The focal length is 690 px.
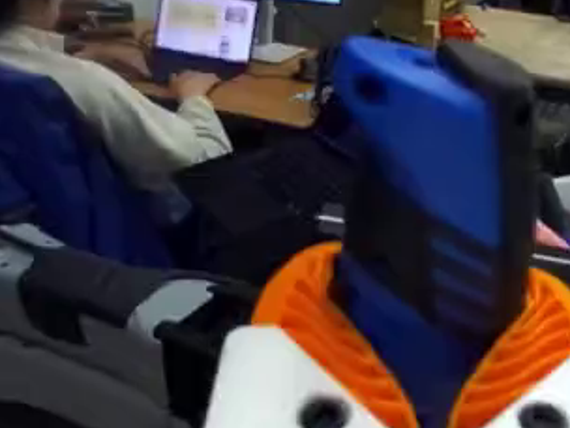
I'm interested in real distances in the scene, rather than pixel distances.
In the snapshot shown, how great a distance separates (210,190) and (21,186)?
0.486 meters

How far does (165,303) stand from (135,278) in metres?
0.034

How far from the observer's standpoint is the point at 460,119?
0.458 feet

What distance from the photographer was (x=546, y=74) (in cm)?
214.3

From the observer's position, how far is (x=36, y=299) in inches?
18.03

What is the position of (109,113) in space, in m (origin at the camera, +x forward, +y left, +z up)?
(1.385, 0.323, 0.189)

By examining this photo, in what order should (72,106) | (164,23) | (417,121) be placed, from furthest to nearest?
(164,23) > (72,106) > (417,121)

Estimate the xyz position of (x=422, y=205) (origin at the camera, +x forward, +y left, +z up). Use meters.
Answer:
(0.151, -0.031, 0.002)

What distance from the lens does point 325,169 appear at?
3.643 feet

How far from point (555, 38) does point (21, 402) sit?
8.440 ft

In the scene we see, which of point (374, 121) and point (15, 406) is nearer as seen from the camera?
point (374, 121)

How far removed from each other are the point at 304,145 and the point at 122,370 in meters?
0.788

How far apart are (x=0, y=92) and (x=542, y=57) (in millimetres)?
1762

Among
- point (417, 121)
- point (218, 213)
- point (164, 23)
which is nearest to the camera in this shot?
point (417, 121)

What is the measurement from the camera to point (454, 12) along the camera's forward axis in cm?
280.2

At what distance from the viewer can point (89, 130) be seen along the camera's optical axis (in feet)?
4.559

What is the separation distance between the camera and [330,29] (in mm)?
2193

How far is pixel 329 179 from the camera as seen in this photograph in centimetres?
108.8

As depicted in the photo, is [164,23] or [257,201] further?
[164,23]

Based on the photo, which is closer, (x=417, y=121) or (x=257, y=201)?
(x=417, y=121)

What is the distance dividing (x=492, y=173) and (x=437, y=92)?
0.81 inches

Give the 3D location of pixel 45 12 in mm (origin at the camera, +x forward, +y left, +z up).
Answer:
(1491, 466, 402)

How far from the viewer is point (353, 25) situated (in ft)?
7.460
